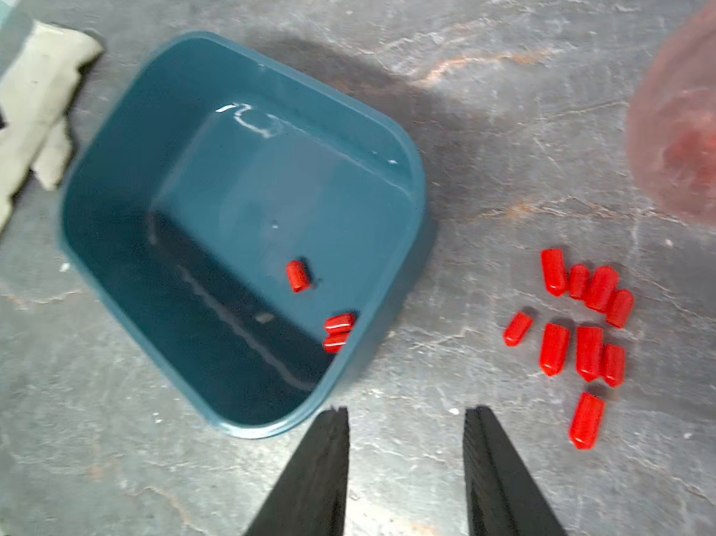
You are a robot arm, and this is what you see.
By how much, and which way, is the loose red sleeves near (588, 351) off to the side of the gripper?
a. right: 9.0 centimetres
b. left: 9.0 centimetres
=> a. right: 9.0 centimetres
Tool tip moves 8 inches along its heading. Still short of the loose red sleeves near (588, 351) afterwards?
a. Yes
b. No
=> b. No
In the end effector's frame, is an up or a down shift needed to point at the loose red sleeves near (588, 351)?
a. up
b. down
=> b. down
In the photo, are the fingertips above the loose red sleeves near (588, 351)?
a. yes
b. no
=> b. no
